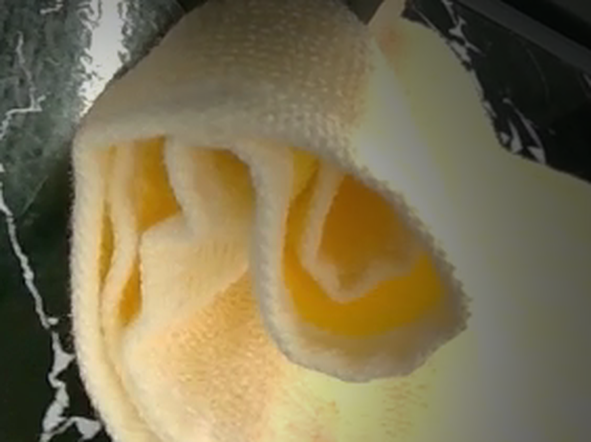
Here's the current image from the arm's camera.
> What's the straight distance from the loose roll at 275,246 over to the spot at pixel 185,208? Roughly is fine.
14 millimetres
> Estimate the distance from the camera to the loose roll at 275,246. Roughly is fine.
115 millimetres
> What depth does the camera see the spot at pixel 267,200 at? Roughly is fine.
109 millimetres
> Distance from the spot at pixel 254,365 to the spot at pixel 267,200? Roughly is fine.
36 millimetres
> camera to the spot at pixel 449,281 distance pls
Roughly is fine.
115 millimetres
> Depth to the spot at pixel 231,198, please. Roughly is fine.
117 millimetres
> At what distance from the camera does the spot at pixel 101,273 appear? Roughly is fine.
124 millimetres
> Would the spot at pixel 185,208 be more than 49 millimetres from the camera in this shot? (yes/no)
Yes
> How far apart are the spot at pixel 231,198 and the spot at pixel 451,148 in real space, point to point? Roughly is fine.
104 millimetres
